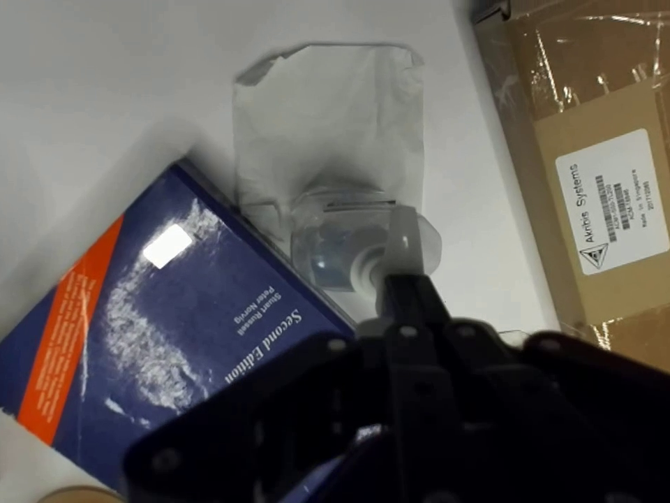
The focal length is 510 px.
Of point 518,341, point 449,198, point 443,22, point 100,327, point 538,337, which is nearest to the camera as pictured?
point 538,337

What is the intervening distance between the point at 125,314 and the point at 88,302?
2.2cm

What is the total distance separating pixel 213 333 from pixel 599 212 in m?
0.240

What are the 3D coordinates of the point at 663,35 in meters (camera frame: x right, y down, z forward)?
(0.177, -0.117, 0.286)

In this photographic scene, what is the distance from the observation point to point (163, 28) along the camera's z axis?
0.976 feet

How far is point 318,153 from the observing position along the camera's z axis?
1.065ft

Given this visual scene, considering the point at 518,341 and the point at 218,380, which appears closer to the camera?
the point at 218,380

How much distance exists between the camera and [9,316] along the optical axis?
327 mm

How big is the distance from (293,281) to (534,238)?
0.565 ft

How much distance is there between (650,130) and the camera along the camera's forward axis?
298 mm

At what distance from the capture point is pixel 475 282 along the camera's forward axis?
1.174ft

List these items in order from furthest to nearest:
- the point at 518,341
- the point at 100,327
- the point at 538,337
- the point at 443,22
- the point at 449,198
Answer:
the point at 518,341, the point at 449,198, the point at 443,22, the point at 100,327, the point at 538,337

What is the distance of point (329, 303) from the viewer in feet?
1.030

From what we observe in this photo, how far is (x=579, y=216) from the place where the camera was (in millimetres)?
312

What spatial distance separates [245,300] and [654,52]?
265mm

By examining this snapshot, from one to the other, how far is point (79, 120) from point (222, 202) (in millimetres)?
104

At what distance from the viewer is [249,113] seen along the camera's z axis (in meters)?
0.314

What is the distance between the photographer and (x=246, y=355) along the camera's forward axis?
30.6cm

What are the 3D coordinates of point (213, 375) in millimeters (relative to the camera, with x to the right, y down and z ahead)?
(-74, 75, 307)

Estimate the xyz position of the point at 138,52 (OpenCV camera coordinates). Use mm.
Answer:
(-116, -118, 299)

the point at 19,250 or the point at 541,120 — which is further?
the point at 19,250

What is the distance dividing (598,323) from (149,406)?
0.283m

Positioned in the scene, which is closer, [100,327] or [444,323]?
[444,323]
